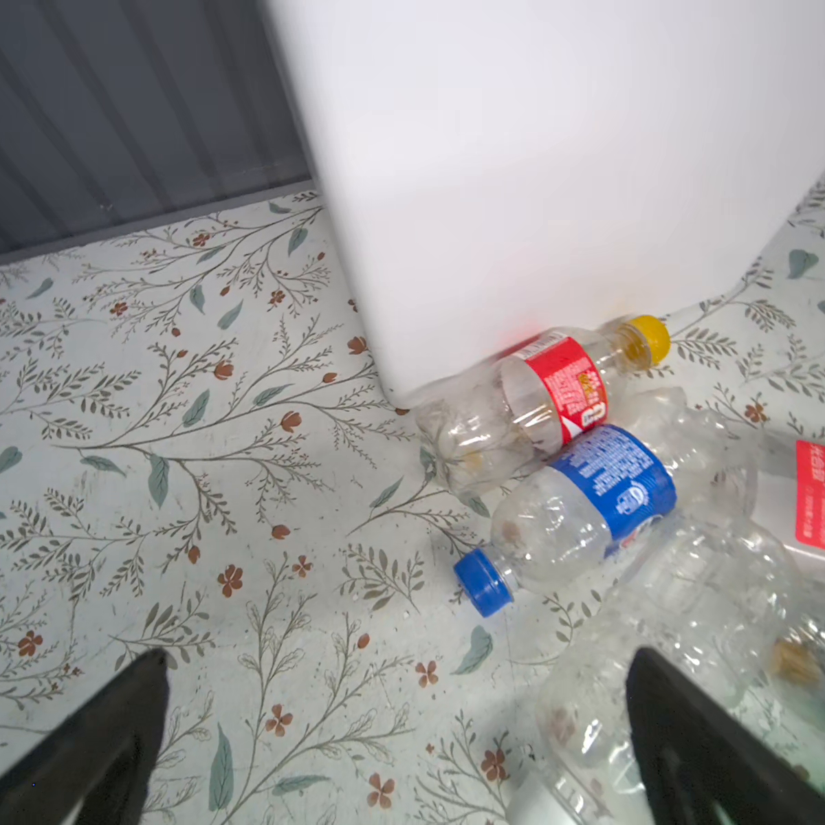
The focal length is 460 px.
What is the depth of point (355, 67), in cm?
13.7
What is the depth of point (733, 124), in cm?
20.1
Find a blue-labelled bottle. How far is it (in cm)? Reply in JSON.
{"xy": [652, 462], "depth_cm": 23.3}
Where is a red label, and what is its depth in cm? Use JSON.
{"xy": [817, 462], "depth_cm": 23.2}
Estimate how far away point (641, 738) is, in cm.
8.8
